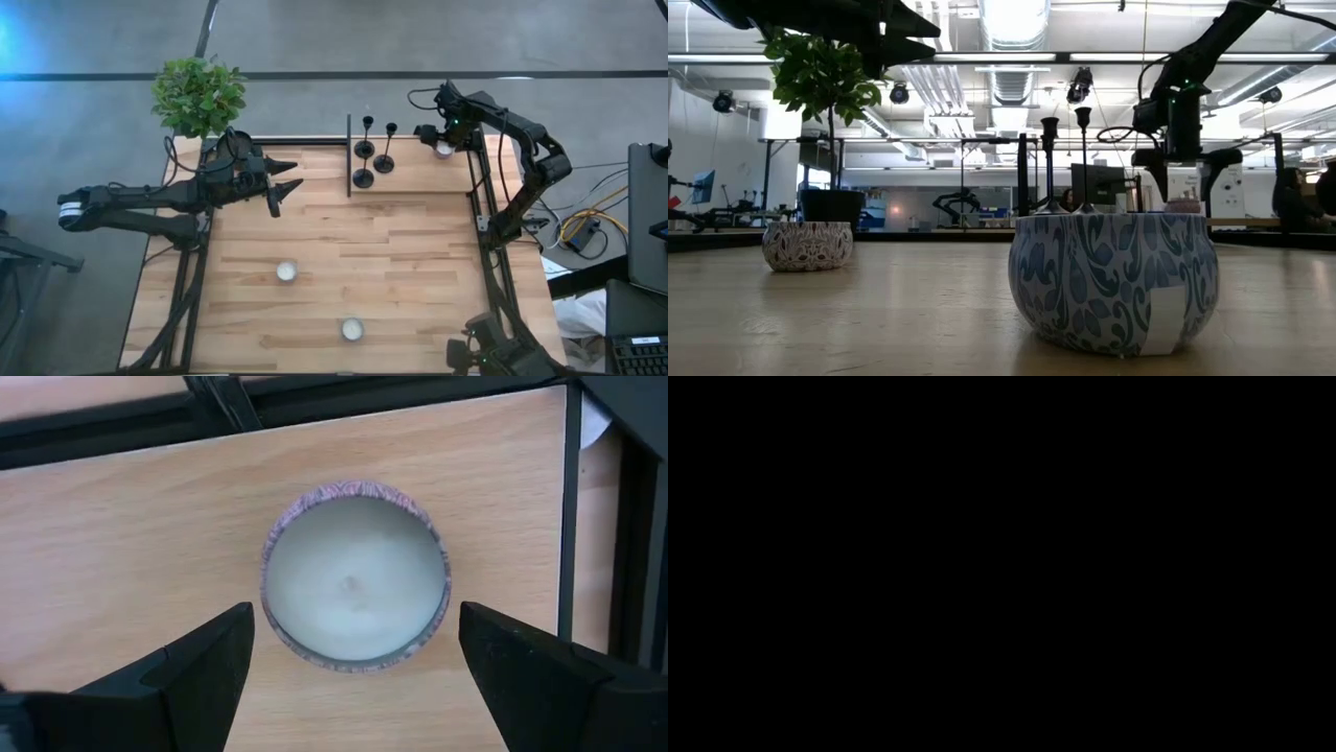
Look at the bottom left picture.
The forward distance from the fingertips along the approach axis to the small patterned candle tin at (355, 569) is 0.9cm.
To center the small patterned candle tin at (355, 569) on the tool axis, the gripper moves 0.3cm left and 1.4cm up.
